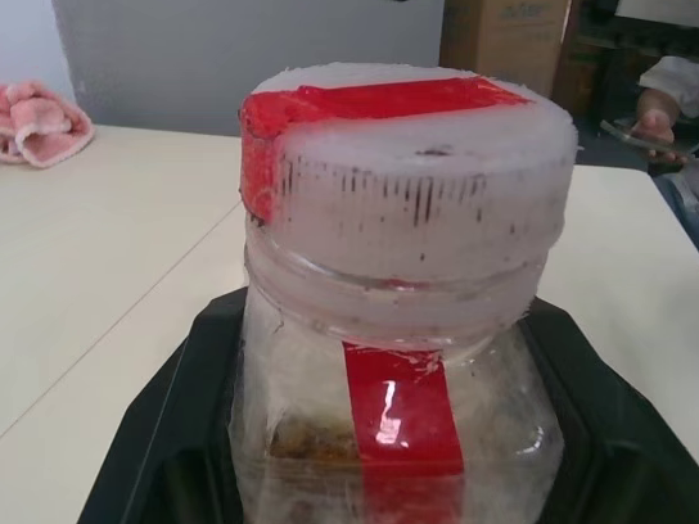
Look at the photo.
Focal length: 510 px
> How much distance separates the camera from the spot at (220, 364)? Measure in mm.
65
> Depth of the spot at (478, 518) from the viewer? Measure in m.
0.063
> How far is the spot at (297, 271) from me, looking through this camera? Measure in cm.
5.9
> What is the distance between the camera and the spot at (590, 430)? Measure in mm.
59
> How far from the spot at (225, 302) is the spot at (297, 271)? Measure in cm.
2.2
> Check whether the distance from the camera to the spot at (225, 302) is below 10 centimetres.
Yes
